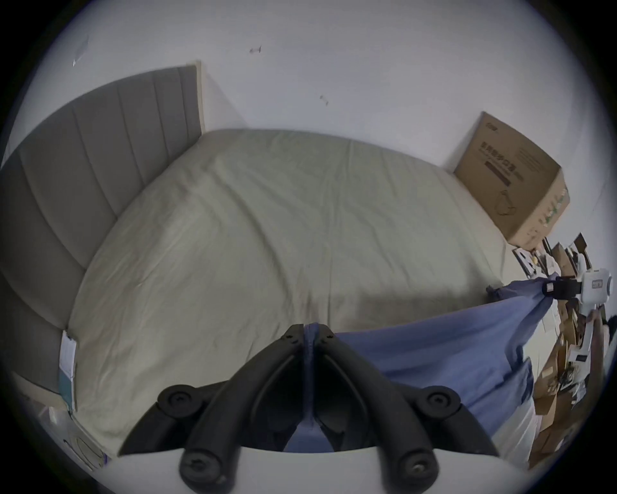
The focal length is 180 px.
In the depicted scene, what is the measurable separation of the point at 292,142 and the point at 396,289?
633 mm

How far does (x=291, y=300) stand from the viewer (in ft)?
0.859

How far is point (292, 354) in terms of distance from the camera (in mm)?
76

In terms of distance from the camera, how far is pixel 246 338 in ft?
0.713

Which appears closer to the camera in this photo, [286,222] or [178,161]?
[286,222]

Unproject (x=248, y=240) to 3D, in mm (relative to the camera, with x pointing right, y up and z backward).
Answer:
(-109, 14, -318)

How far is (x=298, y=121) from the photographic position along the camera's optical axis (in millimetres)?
738

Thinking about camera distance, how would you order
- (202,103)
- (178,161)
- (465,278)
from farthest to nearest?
(202,103) > (178,161) > (465,278)

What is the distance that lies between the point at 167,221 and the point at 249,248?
0.696 feet

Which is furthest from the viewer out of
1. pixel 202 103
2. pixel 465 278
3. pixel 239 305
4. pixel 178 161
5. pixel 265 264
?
pixel 202 103

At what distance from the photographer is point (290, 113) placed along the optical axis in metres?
0.707

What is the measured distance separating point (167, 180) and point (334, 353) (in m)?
0.605

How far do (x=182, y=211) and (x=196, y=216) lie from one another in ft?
0.156

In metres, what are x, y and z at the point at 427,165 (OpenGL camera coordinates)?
(0.659, 0.457, -0.805)

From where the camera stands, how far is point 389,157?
0.715 metres

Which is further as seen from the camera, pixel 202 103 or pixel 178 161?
pixel 202 103

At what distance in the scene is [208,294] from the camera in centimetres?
24.5

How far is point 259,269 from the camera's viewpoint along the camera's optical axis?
284mm

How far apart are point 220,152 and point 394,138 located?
838mm

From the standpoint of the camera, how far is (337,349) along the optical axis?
2.99 inches

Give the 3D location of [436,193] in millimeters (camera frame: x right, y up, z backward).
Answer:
(505, 215, -585)

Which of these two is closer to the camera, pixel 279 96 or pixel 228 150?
pixel 228 150

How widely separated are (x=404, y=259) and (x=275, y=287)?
0.259 m
